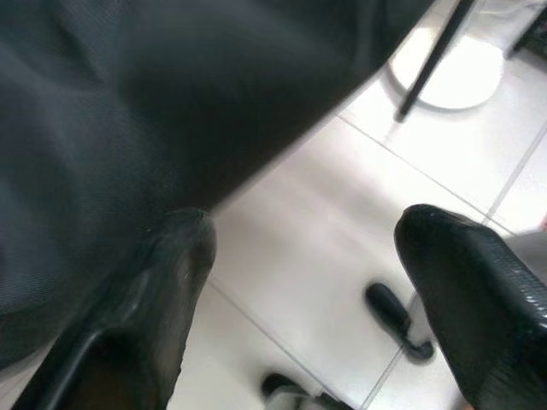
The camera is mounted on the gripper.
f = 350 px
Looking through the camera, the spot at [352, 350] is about 0.67 m away.
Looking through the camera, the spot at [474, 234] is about 0.07 m away.
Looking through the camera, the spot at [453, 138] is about 0.88 m away.
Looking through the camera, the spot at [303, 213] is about 0.81 m away.
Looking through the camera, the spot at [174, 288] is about 0.07 m away.
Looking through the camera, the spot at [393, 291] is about 0.71 m away.
